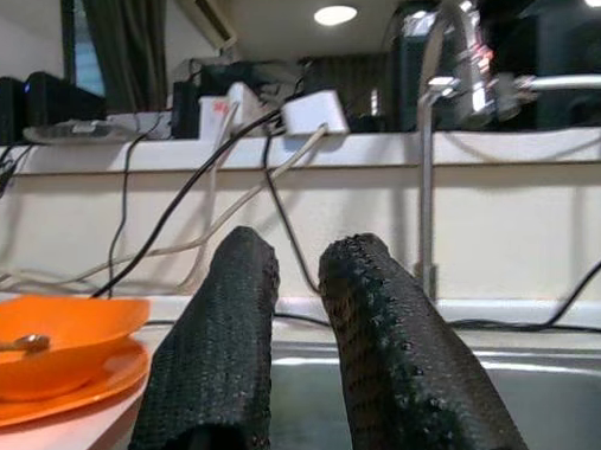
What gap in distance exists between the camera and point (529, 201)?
578mm

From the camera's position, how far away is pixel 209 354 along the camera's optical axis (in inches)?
2.46

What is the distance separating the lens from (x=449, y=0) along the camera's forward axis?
0.398 m

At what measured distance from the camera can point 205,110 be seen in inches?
25.46

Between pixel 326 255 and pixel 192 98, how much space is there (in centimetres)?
59.9

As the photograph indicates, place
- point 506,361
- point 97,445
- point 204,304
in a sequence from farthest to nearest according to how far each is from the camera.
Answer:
point 506,361, point 97,445, point 204,304

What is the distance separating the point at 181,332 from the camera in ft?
0.222

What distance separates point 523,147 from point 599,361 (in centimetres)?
23.5

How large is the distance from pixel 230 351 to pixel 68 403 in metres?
0.370

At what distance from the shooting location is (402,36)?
664 mm

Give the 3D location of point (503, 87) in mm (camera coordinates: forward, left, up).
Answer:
(336, -140, 96)

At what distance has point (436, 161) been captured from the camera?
1.819ft

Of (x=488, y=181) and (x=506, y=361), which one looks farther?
(x=488, y=181)

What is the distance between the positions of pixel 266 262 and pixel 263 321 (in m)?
0.021

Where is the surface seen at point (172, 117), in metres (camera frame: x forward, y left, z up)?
(0.654, 0.181, 0.151)

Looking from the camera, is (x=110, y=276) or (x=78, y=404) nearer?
(x=78, y=404)

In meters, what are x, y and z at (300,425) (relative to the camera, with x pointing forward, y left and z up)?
(0.506, 0.001, -0.212)

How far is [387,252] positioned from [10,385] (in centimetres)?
38.7

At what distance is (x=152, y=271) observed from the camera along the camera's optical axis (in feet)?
2.078

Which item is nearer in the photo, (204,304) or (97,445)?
(204,304)

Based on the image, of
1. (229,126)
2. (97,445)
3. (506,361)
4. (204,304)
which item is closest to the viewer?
(204,304)

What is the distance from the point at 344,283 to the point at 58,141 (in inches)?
23.27

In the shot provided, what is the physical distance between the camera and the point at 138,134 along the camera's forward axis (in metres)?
0.597
